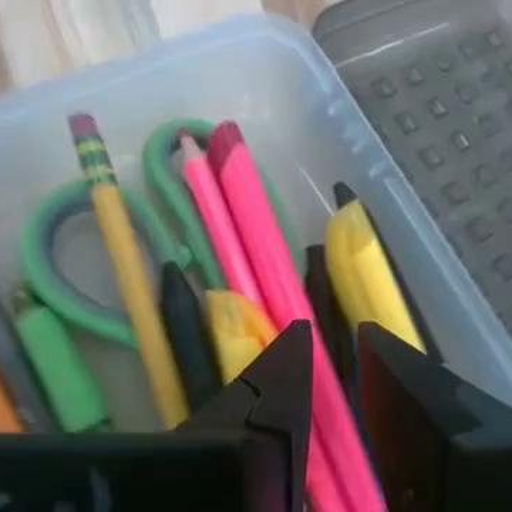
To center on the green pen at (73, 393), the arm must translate left.
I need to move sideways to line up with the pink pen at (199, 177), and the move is thirty-six millimetres to the left.
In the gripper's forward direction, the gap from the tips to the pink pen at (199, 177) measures thirty-three millimetres.
